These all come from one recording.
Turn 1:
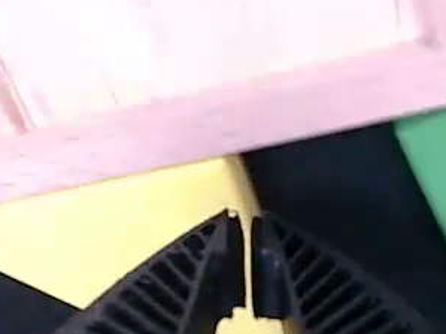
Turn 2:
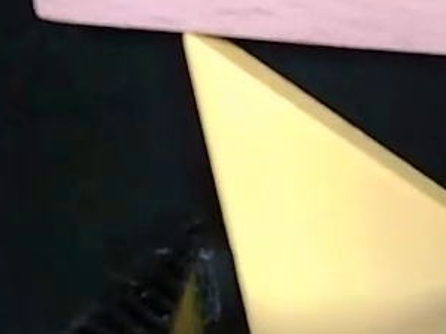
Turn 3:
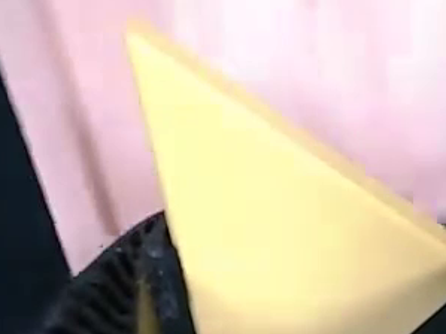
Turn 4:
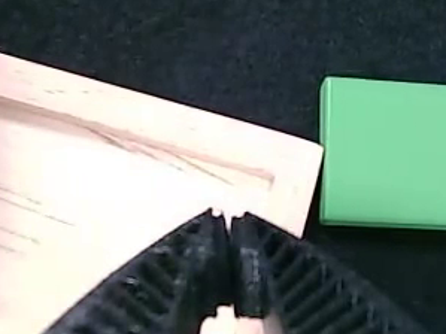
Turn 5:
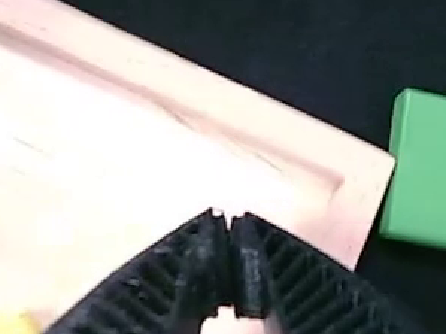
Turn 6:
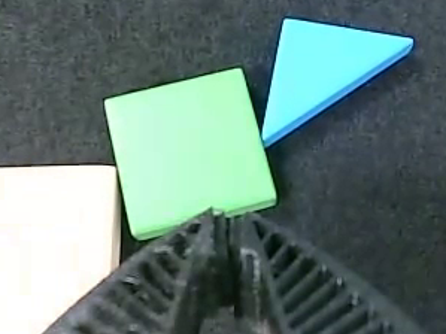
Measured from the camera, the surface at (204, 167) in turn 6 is 16.5 centimetres away.
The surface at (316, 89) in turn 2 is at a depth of 10.5 centimetres.
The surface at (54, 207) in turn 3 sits 16.6 centimetres from the camera.
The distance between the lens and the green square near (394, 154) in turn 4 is 16.1 centimetres.
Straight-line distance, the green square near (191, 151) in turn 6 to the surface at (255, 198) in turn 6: 2.0 centimetres.
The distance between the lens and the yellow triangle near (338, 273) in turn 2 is 11.4 centimetres.
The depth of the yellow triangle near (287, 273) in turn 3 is 11.9 centimetres.
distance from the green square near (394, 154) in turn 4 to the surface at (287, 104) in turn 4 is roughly 3.0 centimetres
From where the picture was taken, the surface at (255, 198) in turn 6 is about 16.2 centimetres away.
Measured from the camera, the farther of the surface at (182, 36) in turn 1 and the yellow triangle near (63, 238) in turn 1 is the yellow triangle near (63, 238) in turn 1.
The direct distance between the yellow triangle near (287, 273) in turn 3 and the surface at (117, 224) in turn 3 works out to 6.5 centimetres.
